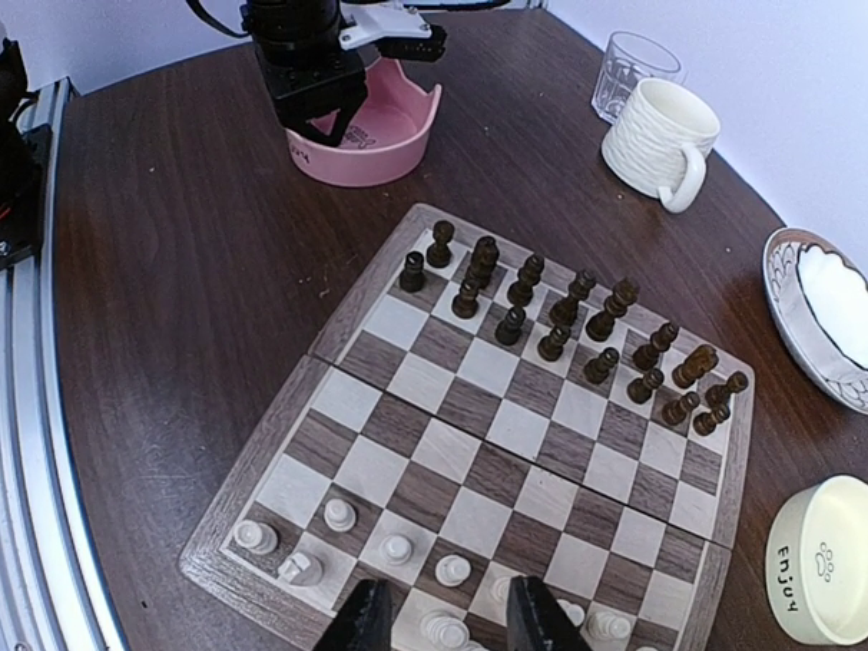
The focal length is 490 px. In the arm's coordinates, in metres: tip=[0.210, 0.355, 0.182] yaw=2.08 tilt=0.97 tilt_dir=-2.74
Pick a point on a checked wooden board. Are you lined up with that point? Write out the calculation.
Checked wooden board: pixel (474, 448)
Spot straight below the gripper: (407, 605)
Gap right in the image ≈ 0.036 m
Gap up in the image ≈ 0.084 m
Image right, in the arm's axes = (cos(yaw), sin(yaw)) = (cos(2.08), sin(2.08)) = (-0.487, 0.873)
Image up, in the arm's axes = (-sin(yaw), cos(yaw)) = (-0.873, -0.487)
Move = gap right * image right + gap up * image up = 0.036 * (-0.487, 0.873) + 0.084 * (-0.873, -0.487) = (-0.091, -0.009) m
Target = tip + move = (0.210, 0.355) + (-0.091, -0.009) = (0.119, 0.346) m
Distance to move = sqrt((-0.091)^2 + (-0.009)^2) = 0.091 m
Lined up (within 0.02 m)? 0.091 >= 0.02, so no
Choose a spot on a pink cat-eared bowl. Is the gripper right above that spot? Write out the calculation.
Pink cat-eared bowl: pixel (370, 151)
Spot straight below the gripper: (407, 605)
Gap right in the image ≈ -0.038 m
Gap up in the image ≈ 0.307 m
Image right, in the arm's axes = (cos(yaw), sin(yaw)) = (cos(2.08), sin(2.08)) = (-0.487, 0.873)
Image up, in the arm's axes = (-sin(yaw), cos(yaw)) = (-0.873, -0.487)
Move = gap right * image right + gap up * image up = -0.038 * (-0.487, 0.873) + 0.307 * (-0.873, -0.487) = (-0.250, -0.183) m
Target = tip + move = (0.210, 0.355) + (-0.250, -0.183) = (-0.040, 0.172) m
Distance to move = sqrt((-0.250)^2 + (-0.183)^2) = 0.310 m
Lined up (within 0.02 m)? 0.310 >= 0.02, so no
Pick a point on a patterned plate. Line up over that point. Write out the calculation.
Patterned plate: pixel (862, 393)
Spot straight below the gripper: (407, 605)
Gap right in the image ≈ 0.400 m
Gap up in the image ≈ 0.122 m
Image right, in the arm's axes = (cos(yaw), sin(yaw)) = (cos(2.08), sin(2.08)) = (-0.487, 0.873)
Image up, in the arm's axes = (-sin(yaw), cos(yaw)) = (-0.873, -0.487)
Move = gap right * image right + gap up * image up = 0.400 * (-0.487, 0.873) + 0.122 * (-0.873, -0.487) = (-0.301, 0.290) m
Target = tip + move = (0.210, 0.355) + (-0.301, 0.290) = (-0.091, 0.645) m
Distance to move = sqrt((-0.301)^2 + 0.290^2) = 0.418 m
Lined up already (within 0.02 m)? 0.418 >= 0.02, so no
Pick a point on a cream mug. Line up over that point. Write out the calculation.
Cream mug: pixel (656, 146)
Spot straight below the gripper: (407, 605)
Gap right in the image ≈ 0.210 m
Gap up in the image ≈ 0.345 m
Image right, in the arm's axes = (cos(yaw), sin(yaw)) = (cos(2.08), sin(2.08)) = (-0.487, 0.873)
Image up, in the arm's axes = (-sin(yaw), cos(yaw)) = (-0.873, -0.487)
Move = gap right * image right + gap up * image up = 0.210 * (-0.487, 0.873) + 0.345 * (-0.873, -0.487) = (-0.403, 0.015) m
Target = tip + move = (0.210, 0.355) + (-0.403, 0.015) = (-0.193, 0.370) m
Distance to move = sqrt((-0.403)^2 + 0.015^2) = 0.403 m
Lined up already (within 0.02 m)? 0.403 >= 0.02, so no
